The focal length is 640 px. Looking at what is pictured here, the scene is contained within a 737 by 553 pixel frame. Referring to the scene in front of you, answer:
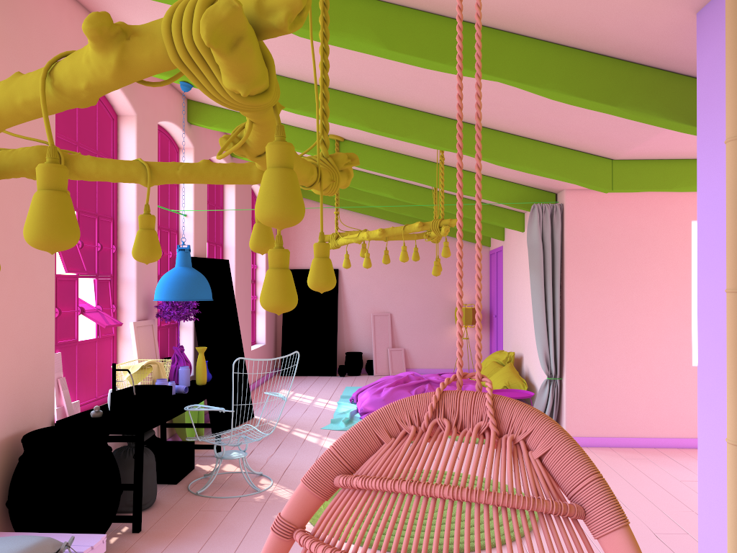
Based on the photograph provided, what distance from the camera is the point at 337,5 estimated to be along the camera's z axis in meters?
3.68

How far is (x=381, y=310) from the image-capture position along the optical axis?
13.4m

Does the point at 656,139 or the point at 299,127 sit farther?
the point at 299,127

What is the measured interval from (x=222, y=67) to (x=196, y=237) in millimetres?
7400

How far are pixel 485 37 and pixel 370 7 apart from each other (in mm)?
682

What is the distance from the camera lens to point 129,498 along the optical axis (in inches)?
200

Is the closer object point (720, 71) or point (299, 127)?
point (720, 71)

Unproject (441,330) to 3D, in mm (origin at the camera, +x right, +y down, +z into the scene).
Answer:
(1527, 967, 13339)

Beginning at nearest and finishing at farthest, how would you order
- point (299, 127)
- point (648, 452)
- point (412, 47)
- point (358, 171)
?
point (412, 47) → point (648, 452) → point (299, 127) → point (358, 171)

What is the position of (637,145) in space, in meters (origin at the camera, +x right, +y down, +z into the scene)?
(2.13, -1.09, 5.05)

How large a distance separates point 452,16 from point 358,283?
993 cm

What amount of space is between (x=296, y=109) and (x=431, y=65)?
89.6 inches

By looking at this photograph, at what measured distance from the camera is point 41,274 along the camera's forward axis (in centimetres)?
464

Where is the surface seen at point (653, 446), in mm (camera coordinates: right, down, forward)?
(3221, 1830, 7205)

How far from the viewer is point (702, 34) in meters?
2.88

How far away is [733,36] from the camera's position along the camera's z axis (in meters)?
2.12

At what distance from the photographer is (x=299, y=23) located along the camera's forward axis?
107cm

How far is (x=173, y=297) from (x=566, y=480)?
495 cm

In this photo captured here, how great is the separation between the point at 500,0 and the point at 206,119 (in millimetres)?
5280

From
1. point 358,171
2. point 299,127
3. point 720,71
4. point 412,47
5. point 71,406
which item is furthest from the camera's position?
point 358,171

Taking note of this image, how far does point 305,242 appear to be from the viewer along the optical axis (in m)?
13.5

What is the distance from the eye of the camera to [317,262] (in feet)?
7.23

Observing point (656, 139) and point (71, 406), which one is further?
point (71, 406)
